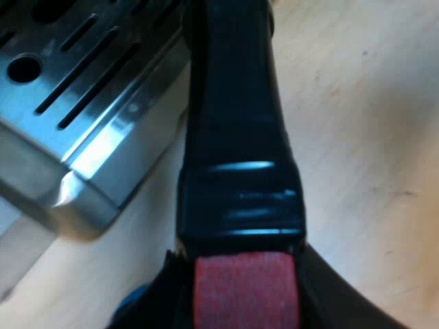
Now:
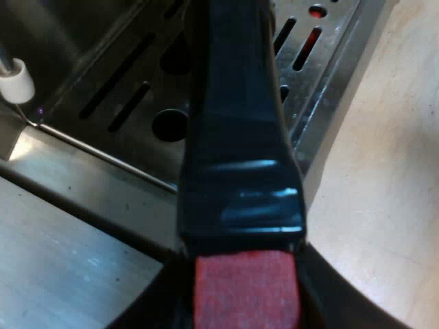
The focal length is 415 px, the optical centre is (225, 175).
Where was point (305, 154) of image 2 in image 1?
[141, 104]
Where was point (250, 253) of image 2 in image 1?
moved
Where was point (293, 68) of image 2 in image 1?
[155, 22]
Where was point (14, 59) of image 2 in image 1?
out of view
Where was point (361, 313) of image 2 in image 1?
on the gripper
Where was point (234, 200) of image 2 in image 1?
moved
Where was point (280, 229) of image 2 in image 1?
moved
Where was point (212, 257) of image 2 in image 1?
moved
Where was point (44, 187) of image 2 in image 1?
out of view
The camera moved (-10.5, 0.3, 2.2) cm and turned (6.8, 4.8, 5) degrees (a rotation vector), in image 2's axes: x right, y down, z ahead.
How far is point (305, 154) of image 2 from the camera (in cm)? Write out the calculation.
Same point in image 1: (141, 104)
Lens distortion: small
Without the rotation = (141, 104) rotated by (-6.8, -4.8, -5) degrees = (102, 162)
Shift in x = 102 - 305 = -203 px
Pixels from centre = 102 - 225 = -123 px
Depth = (focal length * move right - pixels from centre * move ahead) / shift = (415 * (-10.5) - (-123) * 2.2) / (-203) = (-4357.5 - (-270.6)) / (-203) = -4086.9 / (-203) = 20.1 cm
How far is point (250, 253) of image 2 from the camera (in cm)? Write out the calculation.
Same point in image 1: it moved, so can't triangulate
Estimated depth ≈ 8.2 cm
